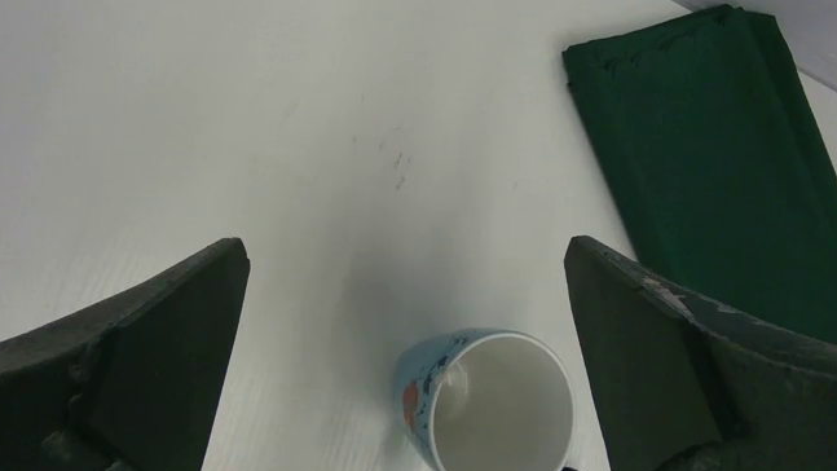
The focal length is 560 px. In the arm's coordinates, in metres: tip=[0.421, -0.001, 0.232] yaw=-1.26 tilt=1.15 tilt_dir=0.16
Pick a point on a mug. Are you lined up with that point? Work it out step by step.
Mug: pixel (481, 388)
Spot straight below the gripper: (297, 286)
Gap right in the picture ≈ 0.119 m
Gap up in the picture ≈ -0.065 m
Picture right, in the arm's axes = (cos(yaw), sin(yaw)) = (cos(-1.26), sin(-1.26)) = (0.306, -0.952)
Picture up, in the arm's axes = (-sin(yaw), cos(yaw)) = (0.952, 0.306)
Move = gap right × picture right + gap up × picture up = 0.119 × (0.306, -0.952) + (-0.065) × (0.952, 0.306) = (-0.025, -0.133) m
Goal = tip + move = (0.421, -0.001) + (-0.025, -0.133) = (0.396, -0.134) m
Distance to move = √((-0.025)² + (-0.133)²) = 0.135 m
Lined up (within 0.02 m)? 0.135 ≥ 0.02, so no
